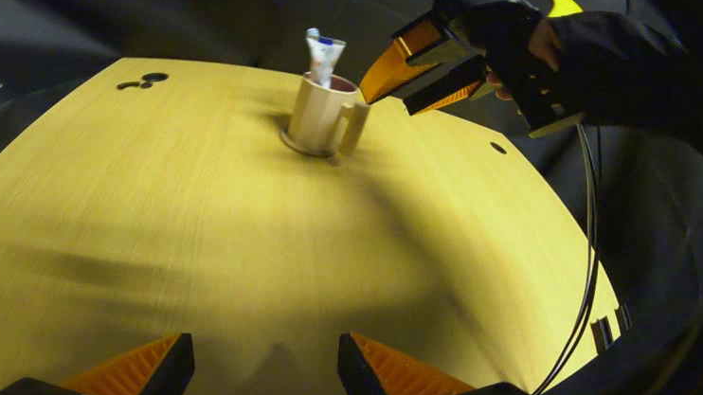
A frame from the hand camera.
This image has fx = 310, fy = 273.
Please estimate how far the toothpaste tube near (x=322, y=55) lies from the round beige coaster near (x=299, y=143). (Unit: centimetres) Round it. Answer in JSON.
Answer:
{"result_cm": 15}
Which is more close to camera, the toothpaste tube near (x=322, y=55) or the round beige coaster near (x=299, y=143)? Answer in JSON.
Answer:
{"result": "toothpaste tube"}
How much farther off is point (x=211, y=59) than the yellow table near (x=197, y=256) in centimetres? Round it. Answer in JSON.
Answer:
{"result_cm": 33}
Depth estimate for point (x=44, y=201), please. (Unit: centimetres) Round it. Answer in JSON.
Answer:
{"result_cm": 20}
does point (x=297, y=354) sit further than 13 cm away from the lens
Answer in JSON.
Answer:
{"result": true}
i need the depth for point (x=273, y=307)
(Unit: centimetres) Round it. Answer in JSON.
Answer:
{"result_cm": 23}
